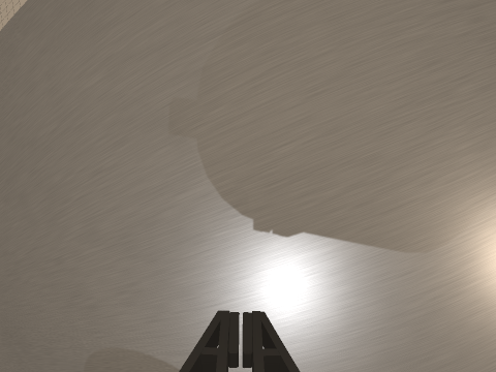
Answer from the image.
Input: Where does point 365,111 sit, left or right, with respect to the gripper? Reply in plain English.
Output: With respect to the fingers, point 365,111 is located on the right.
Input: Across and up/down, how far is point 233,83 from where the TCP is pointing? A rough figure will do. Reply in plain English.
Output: Getting the TCP in line with point 233,83 takes 0.00m left and 0.06m up.
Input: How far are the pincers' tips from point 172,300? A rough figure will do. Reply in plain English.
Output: Measured from the fingertips, point 172,300 is 0.05m away.
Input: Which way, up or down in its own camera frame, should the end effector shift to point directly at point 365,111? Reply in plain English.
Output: In this camera frame, the fingers aim at point 365,111 once they move up.
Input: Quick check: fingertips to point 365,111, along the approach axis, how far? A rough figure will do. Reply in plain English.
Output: The forward offset of point 365,111 from the gripper's fingertips along the approach axis is 0.03m.
